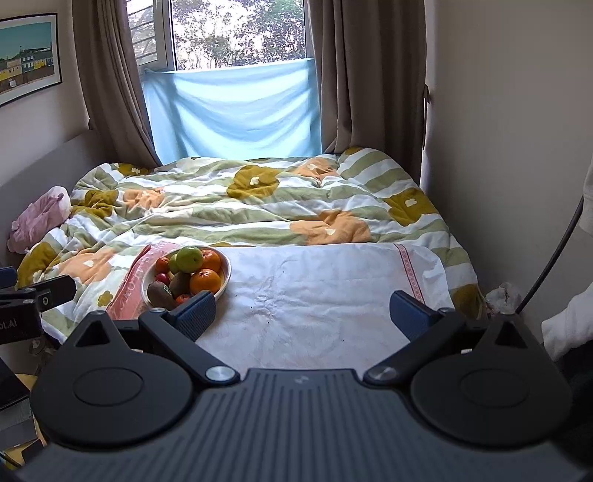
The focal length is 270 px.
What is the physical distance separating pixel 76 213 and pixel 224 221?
773mm

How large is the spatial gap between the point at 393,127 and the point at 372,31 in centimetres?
57.0

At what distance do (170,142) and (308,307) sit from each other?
5.552 feet

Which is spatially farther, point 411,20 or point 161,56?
point 161,56

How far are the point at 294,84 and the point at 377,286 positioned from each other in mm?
1421

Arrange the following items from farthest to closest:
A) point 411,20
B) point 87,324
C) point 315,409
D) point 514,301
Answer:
point 411,20 > point 514,301 > point 87,324 > point 315,409

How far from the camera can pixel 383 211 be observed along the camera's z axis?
1.029m

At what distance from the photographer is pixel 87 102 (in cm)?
129.9

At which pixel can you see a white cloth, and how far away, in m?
(315,289), 0.529 m

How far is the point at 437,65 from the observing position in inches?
44.77

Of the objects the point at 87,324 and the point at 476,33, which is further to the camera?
the point at 476,33

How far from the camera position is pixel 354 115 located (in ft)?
4.344

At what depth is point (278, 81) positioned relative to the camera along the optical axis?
151.8 centimetres

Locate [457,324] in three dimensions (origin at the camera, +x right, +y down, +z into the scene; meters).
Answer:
(0.051, 0.031, 0.075)

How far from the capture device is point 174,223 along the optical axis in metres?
1.077

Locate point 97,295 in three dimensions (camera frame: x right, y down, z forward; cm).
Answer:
(-69.9, 23.3, 74.9)

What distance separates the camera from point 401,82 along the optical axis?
1.310 metres

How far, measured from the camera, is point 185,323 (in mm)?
100
